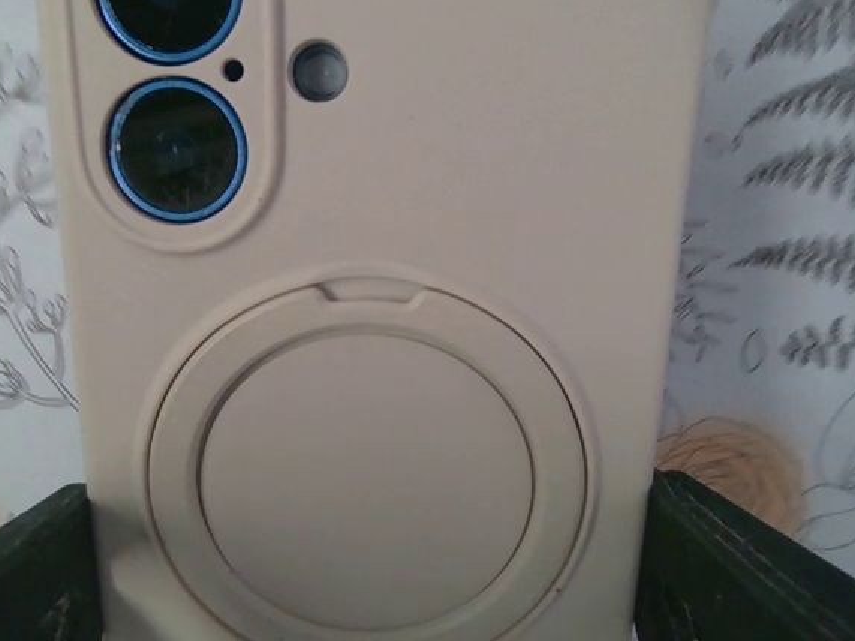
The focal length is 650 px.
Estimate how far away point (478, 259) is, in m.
0.08
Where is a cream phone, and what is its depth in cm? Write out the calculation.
Position in the image: (373, 105)
Edges: (69, 281), (674, 281)
Apparent span = 674 − 69 = 605 px
Real span ≈ 7.5 cm
Depth = focal length × real span / apparent span = 650 × 7.5 / 605 = 8.1 cm
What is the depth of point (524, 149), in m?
0.08
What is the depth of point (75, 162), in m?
0.07
